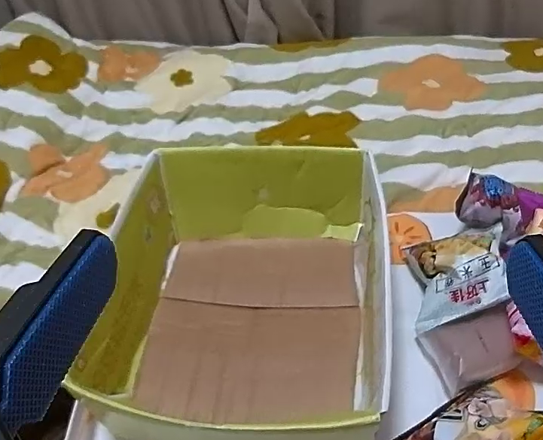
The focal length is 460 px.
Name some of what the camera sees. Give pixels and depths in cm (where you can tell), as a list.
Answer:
- green-striped flowered quilt [315, 96]: 116.8 cm
- open green cardboard box [367, 201]
- grey-white packet [458, 292]: 42.7 cm

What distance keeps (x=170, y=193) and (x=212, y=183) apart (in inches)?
2.10

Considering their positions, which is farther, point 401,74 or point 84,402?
point 401,74

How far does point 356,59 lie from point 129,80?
26.60 inches

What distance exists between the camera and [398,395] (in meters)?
0.417

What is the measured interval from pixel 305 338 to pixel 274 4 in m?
1.228

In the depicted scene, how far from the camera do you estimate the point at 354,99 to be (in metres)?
1.133

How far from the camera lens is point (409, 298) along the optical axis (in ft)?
1.621

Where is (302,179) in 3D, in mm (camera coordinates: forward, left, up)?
(533, -36, 47)

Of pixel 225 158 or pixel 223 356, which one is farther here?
pixel 225 158

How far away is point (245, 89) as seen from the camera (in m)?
1.246

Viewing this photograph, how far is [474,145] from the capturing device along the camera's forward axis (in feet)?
3.148

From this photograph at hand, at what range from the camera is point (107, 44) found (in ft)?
4.786

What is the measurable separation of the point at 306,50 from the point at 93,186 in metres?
0.753

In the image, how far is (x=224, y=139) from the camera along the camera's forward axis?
3.543ft

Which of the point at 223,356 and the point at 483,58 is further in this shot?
the point at 483,58

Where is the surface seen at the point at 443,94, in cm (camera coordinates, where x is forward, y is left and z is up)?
(111.0, -44.8, 31.5)

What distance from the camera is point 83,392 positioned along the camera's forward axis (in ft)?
1.056
